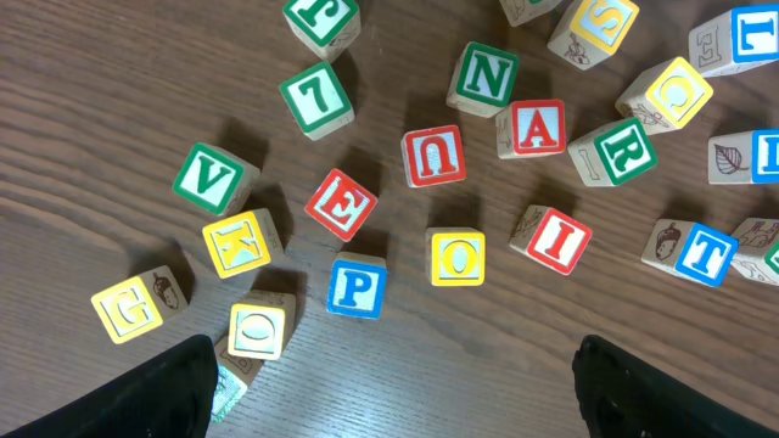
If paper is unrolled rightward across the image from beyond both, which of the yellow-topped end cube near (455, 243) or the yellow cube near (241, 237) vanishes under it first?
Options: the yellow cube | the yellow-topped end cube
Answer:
the yellow cube
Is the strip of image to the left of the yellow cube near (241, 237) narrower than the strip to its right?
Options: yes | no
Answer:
yes
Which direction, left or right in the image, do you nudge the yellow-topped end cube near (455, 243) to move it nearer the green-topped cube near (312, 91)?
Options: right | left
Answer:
left
